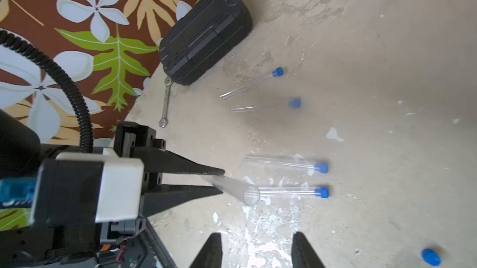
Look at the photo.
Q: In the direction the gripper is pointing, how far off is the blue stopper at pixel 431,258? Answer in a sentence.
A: For the fingertips to be even with the blue stopper at pixel 431,258, the arm must advance 3.7 in.
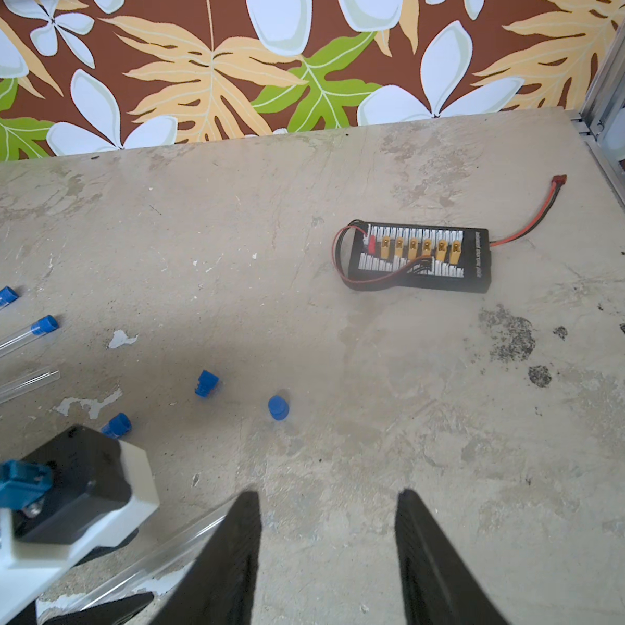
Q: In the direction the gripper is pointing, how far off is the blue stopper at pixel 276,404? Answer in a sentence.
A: For the fingertips to be even with the blue stopper at pixel 276,404, the arm must advance 6.7 in.
